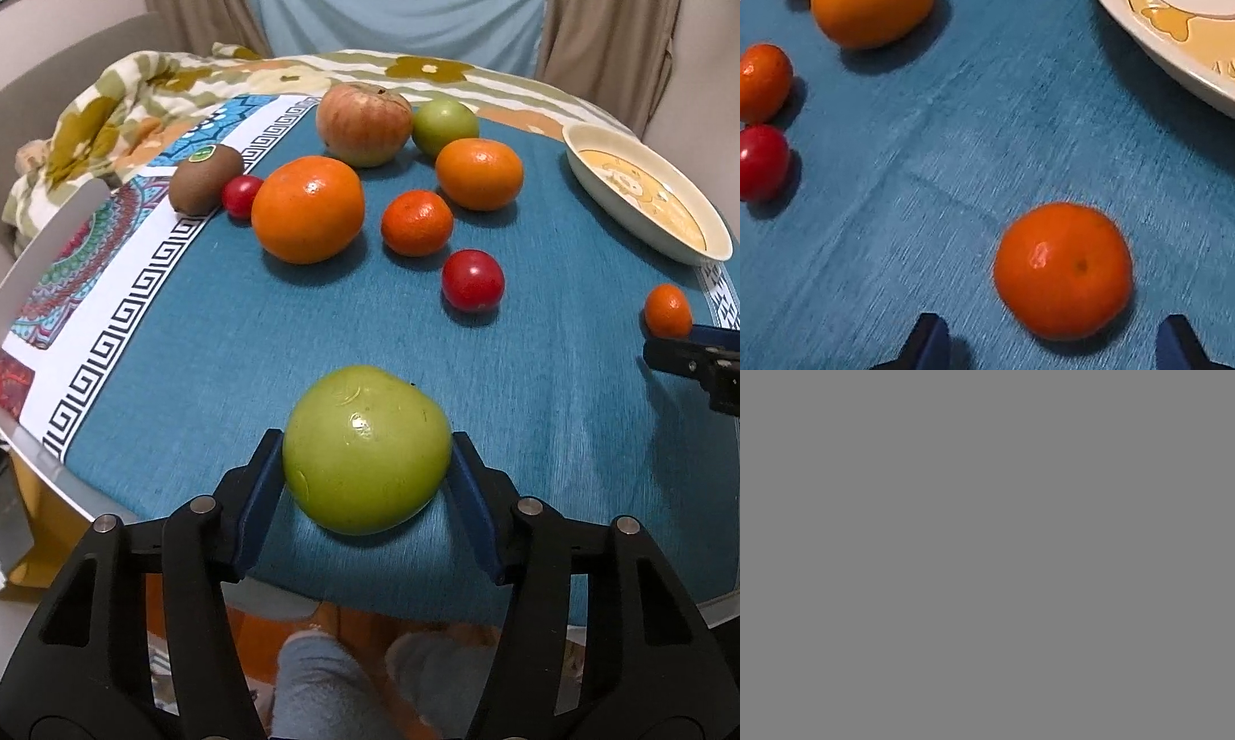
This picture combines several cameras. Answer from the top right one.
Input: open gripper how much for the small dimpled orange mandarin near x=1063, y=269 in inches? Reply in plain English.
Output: The true width of the small dimpled orange mandarin near x=1063, y=269 is 1.4 in.
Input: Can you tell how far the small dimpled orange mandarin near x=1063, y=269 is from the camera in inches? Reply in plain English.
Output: In this image, the depth of the small dimpled orange mandarin near x=1063, y=269 is roughly 4.2 in.
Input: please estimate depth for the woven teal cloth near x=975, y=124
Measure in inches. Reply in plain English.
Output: The z-distance from the camera to the woven teal cloth near x=975, y=124 is 6.4 in.
